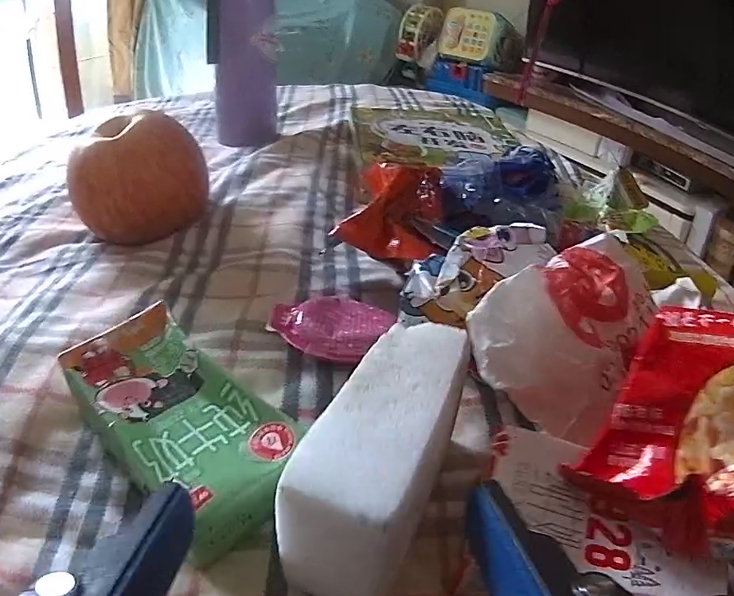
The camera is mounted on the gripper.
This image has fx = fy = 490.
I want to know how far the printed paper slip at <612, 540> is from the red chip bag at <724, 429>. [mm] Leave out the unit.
43
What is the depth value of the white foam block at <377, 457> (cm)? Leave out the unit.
10.3
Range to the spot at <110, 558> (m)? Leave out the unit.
0.069
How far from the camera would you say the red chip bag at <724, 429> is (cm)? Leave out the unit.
10.1
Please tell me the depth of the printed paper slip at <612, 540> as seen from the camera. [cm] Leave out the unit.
10.9
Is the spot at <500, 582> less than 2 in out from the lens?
no
